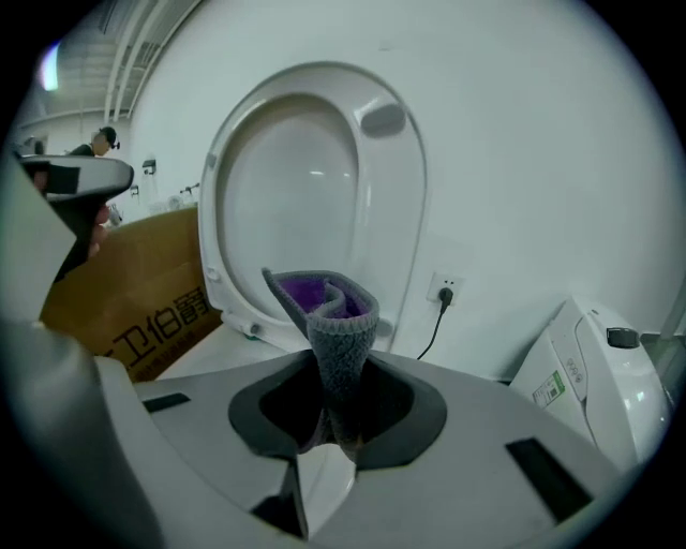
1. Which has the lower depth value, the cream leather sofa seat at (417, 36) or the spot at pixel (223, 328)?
No cream leather sofa seat visible
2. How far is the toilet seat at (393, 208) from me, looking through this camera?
Around 13.1 cm
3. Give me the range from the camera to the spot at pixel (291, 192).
Around 19.1 cm
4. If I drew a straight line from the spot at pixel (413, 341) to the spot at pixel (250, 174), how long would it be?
Around 57.5 cm
